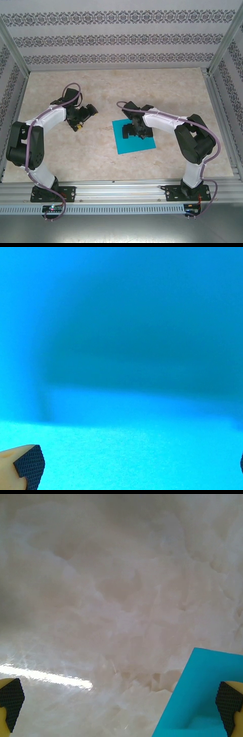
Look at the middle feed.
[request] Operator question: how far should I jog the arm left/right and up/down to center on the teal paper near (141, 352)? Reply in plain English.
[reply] I'd say 0.0 centimetres left and 4.1 centimetres up.
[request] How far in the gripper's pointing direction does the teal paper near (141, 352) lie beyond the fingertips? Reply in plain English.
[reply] Roughly 2.2 centimetres.
